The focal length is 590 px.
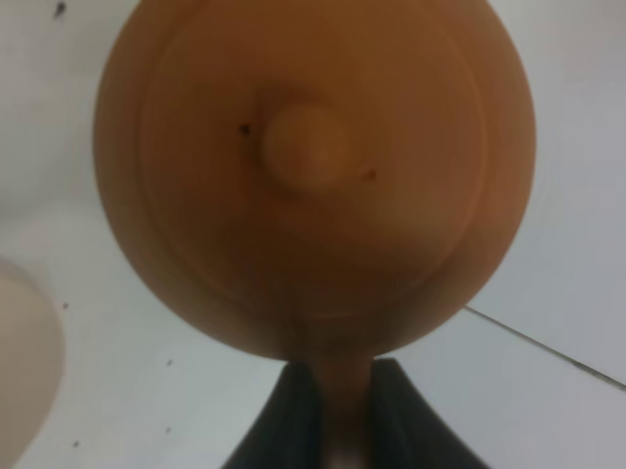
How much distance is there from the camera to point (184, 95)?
14.3cm

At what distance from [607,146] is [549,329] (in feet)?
0.491

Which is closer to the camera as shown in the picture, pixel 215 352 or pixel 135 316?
pixel 135 316

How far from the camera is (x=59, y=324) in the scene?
0.223 meters

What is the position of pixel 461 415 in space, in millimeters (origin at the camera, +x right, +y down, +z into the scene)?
(125, 156, 516)

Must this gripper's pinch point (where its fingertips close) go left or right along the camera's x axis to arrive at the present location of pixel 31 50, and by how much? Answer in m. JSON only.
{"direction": "left", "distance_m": 0.079}

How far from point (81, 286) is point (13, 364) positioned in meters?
0.035

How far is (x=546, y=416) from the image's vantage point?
49.3 cm

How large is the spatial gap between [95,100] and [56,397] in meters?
0.124

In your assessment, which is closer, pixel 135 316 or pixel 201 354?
pixel 135 316

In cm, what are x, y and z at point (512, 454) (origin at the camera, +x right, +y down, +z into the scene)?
(16.7, 18.7, 51.1)

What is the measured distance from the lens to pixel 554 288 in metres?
0.463

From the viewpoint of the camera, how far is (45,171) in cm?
18.5

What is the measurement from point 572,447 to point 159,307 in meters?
0.380

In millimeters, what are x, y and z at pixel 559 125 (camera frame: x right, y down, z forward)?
(170, -76, 418)

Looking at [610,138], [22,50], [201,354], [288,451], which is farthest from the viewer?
[610,138]

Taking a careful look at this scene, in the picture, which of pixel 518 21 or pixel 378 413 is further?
pixel 518 21

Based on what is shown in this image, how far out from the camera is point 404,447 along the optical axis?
84mm

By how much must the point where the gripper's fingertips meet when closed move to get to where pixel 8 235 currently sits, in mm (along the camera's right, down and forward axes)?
(-96, -30, 63)

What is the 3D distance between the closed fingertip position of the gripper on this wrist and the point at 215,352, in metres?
0.251

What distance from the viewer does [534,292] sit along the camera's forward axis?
0.468 meters

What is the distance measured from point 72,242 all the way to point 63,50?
2.72 inches

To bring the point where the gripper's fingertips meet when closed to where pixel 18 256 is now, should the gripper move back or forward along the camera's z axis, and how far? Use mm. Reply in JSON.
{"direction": "forward", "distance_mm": 70}

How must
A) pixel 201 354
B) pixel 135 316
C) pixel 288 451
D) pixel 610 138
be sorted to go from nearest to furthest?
pixel 288 451, pixel 135 316, pixel 201 354, pixel 610 138

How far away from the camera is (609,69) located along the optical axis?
1.301 feet

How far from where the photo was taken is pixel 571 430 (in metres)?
0.489

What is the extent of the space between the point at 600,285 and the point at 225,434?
0.301 metres
